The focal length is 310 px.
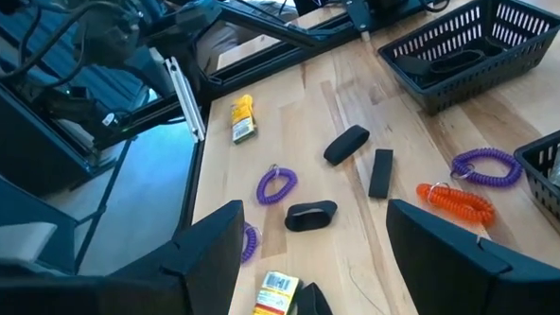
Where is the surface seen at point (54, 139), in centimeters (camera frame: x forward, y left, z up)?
(217.5, 156.4, 12.5)

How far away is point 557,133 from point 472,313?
0.236m

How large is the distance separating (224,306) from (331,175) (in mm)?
287

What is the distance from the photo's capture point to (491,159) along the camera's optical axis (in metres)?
0.285

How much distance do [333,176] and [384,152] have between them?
64 millimetres

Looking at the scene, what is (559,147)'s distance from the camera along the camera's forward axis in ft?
0.724

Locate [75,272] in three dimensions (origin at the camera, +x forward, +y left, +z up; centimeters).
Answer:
(172.8, 113.1, -63.8)

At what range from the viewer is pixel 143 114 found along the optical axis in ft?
2.125

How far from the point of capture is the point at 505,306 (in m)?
0.054

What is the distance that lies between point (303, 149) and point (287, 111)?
0.312ft

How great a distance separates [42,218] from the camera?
1799 millimetres

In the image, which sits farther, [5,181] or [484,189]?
[5,181]

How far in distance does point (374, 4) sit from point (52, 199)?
275.7cm

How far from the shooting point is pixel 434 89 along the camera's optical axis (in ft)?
1.004

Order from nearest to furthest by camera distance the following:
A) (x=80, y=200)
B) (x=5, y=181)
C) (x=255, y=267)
1. (x=255, y=267)
2. (x=5, y=181)
3. (x=80, y=200)

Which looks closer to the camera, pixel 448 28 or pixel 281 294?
pixel 281 294

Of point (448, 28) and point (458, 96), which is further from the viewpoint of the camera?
point (448, 28)

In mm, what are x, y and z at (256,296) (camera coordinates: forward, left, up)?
(304, 23, -137)

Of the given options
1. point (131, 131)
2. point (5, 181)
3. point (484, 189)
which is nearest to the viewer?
point (484, 189)

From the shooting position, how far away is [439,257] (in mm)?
74

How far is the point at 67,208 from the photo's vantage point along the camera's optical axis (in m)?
2.226

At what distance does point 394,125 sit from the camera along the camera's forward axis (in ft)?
1.201

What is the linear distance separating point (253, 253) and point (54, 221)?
204.9 cm
